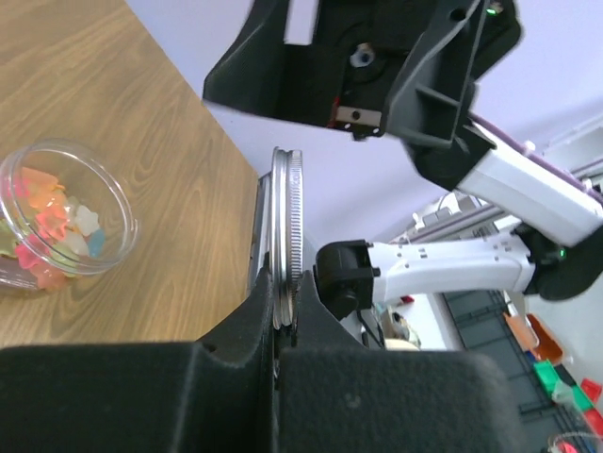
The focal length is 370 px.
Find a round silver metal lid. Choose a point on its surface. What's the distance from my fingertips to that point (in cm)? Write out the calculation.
Where the fingertips would meet: at (288, 277), depth ~ 14.9 cm
Round silver metal lid: at (285, 178), depth ~ 14.6 cm
Ahead = object depth - fingertip depth = 14.6 - 14.9 = -0.3 cm
Right of the fingertips ~ -0.1 cm
Down from the fingertips ~ -3.9 cm
Straight-line distance = sqrt(ahead**2 + right**2 + down**2) = sqrt((-0.3)**2 + (-0.1)**2 + (-3.9)**2) = 3.9 cm
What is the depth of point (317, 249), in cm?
83.4
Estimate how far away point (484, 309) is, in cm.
245.7
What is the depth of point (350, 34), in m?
0.238
